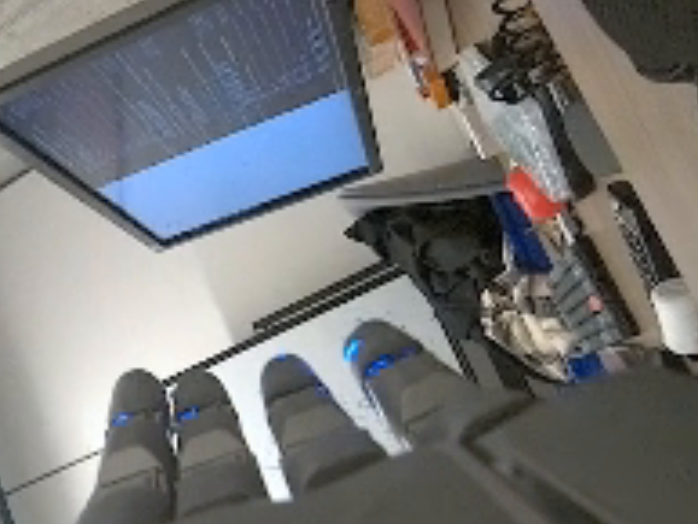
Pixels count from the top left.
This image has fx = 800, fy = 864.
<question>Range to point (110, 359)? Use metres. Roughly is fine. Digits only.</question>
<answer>2.38</answer>
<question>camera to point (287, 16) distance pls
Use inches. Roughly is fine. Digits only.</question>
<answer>31</answer>
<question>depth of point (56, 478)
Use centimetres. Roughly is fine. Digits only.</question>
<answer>234</answer>
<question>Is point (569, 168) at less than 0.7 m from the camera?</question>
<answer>no</answer>
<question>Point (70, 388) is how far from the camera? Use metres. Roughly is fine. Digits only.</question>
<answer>2.37</answer>
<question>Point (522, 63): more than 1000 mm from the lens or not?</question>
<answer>no</answer>
